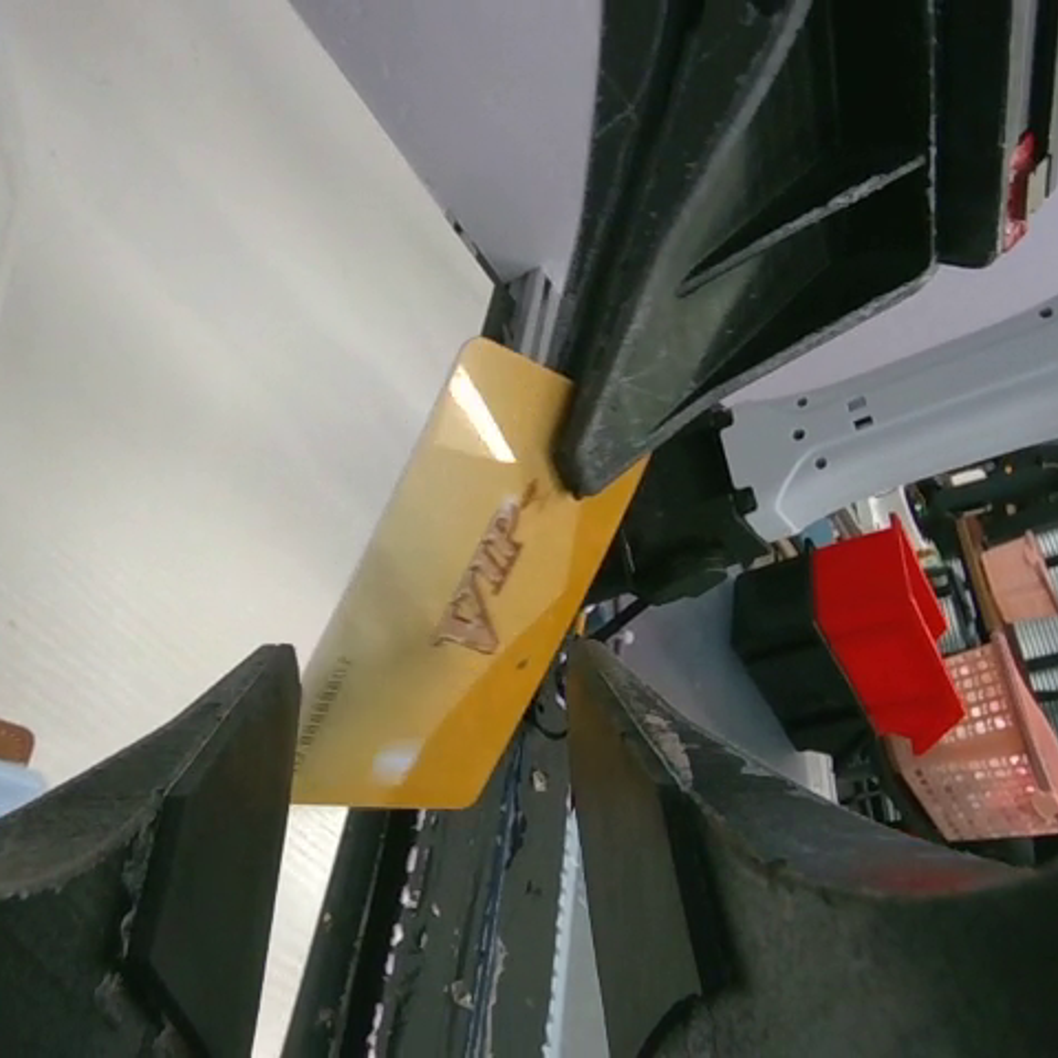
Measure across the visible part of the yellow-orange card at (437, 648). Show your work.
Real size ≈ 8.3 cm
Edge pixels: (361, 805), (568, 383)
Apparent size = √((568 - 361)² + (805 - 383)²) = 470 px
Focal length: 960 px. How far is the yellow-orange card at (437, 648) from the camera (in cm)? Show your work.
Depth = focal length · real size / apparent size = 960 · 8.3 / 470 = 17.0 cm
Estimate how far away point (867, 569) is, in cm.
83.0
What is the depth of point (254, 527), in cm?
41.3
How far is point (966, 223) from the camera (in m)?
0.169
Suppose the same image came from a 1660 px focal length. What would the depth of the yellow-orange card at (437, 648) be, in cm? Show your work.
Depth = focal length · real size / apparent size = 1660 · 8.3 / 470 = 29.3 cm
